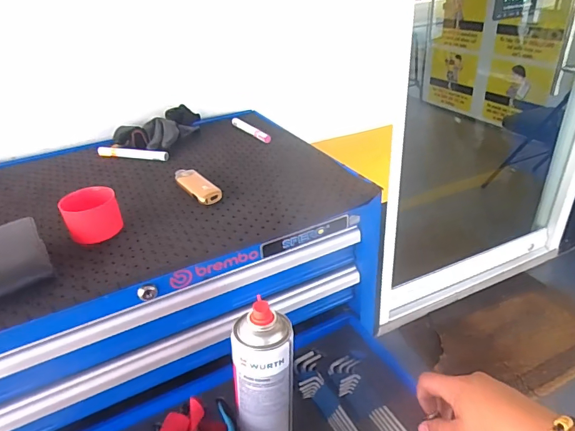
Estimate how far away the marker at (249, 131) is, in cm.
81.7
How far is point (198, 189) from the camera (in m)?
0.601
